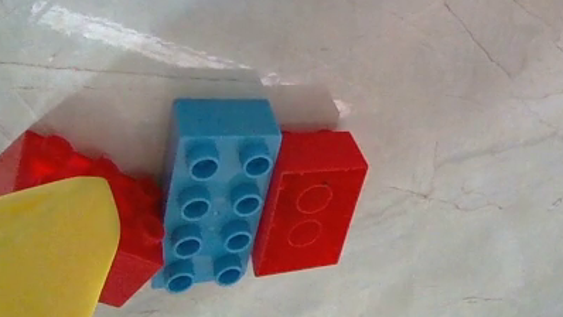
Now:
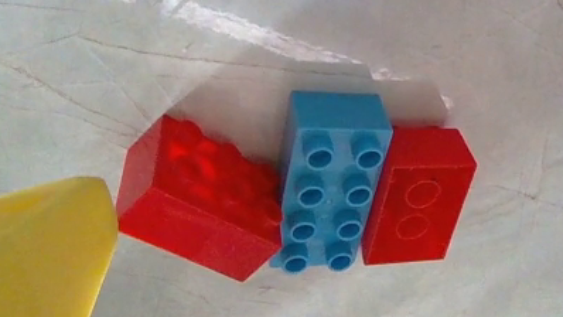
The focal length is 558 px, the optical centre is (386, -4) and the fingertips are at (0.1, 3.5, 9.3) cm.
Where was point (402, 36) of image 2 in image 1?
[290, 38]
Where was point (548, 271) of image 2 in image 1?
[442, 267]
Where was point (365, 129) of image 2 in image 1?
[253, 135]
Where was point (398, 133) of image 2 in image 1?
[287, 138]
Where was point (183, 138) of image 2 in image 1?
[50, 156]
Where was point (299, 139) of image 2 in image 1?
[181, 149]
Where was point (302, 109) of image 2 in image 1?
[185, 118]
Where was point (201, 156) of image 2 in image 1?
[71, 174]
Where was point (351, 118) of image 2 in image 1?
[238, 125]
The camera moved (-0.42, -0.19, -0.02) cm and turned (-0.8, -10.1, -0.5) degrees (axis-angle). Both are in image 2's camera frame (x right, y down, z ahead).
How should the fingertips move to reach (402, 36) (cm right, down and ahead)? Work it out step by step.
Match in image 1: (290, 38)
Lens distortion: small
Without the rotation = (290, 38) rotated by (0.8, 10.1, 0.5) degrees = (389, 29)
Parallax in x = 389 - 402 = -13 px
Pixels from centre = 389 - 386 = 3 px
Depth = (focal length * move right - pixels from centre * move ahead) / parallax = (558 * (-0.42) - 3 * (-0.02)) / (-13) = (-234.36 - (-0.06)) / (-13) = -234.3 / (-13) = 18.0 cm
Right of the camera = (x - centre x) * depth / focal length = (402 - 386) * 18.0 / 558 = 0.5 cm
Down from the camera = (y - centre y) * depth / focal length = (36 - (-4)) * 18.0 / 558 = 1.3 cm
From the fingertips = (right, down, depth) - fingertips = (0.5, 1.3, 18.0) - (0.1, 3.5, 9.3) = (0.4, -2.2, 8.7) cm
Between the fingers? no
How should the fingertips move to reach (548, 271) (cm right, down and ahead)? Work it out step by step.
Match in image 1: (442, 267)
Lens distortion: small
Without the rotation = (442, 267) rotated by (0.8, 10.1, 0.5) degrees = (541, 267)
Parallax in x = 541 - 548 = -7 px, too small to triangulate
Depth by eye ~ 27.2 cm
Right of the camera ~ 8.0 cm
Down from the camera ~ 13.6 cm
From the fingertips = (right, down, depth) - fingertips = (8.0, 13.6, 27.2) - (0.1, 3.5, 9.3) = (7.9, 10.1, 17.9) cm
Between the fingers? no
